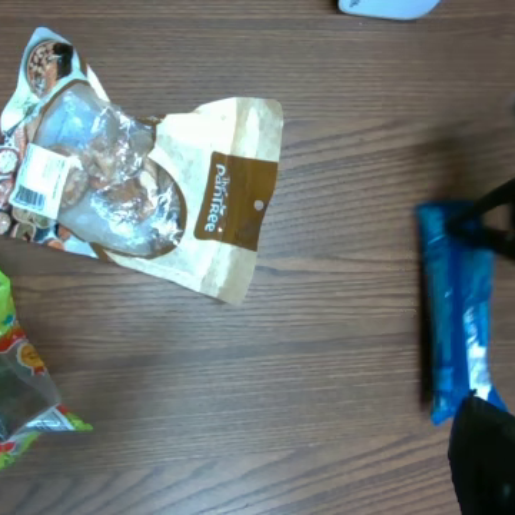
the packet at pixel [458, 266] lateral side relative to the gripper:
right
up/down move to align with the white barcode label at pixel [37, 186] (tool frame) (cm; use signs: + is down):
3.0
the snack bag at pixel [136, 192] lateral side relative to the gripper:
left
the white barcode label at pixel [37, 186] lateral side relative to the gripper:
left
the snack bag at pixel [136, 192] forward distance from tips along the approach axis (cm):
27.0
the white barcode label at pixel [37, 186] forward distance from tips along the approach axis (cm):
25.9
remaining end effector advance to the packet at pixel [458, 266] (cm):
27.8
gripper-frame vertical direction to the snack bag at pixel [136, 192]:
down
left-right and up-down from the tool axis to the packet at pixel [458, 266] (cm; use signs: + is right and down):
21.8, 10.6
